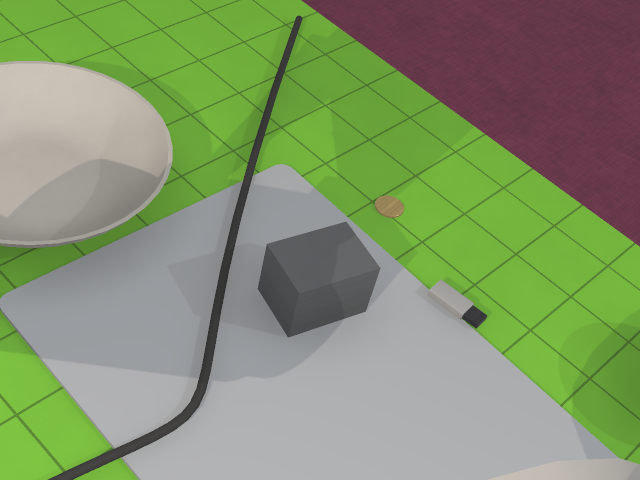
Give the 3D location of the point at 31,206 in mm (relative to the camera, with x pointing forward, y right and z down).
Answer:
(646, -193, -22)

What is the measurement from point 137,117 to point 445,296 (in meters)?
0.253

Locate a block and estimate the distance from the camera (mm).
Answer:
(317, 278), 590 mm

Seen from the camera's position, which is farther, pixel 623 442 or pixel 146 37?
pixel 146 37

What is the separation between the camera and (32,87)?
0.700 metres

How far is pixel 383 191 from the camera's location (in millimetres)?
725

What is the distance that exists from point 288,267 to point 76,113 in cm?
22.2

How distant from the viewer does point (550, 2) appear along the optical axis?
2233 mm

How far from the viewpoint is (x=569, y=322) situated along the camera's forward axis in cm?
66.7

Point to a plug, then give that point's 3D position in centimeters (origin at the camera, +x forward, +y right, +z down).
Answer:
[457,304], at (64.6, 9.2, 4.3)

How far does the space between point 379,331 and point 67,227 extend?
0.217 meters

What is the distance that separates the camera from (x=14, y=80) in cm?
69.6

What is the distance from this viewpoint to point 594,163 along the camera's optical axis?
6.049 feet

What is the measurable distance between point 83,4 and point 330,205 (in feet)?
0.976

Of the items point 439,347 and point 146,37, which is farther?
point 146,37

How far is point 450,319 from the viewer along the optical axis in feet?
2.118

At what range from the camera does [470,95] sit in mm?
1924

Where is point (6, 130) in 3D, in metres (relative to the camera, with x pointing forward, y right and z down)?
(0.689, -0.224, -0.078)

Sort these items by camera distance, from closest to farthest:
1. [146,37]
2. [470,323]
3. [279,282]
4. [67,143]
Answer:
[279,282] < [470,323] < [67,143] < [146,37]
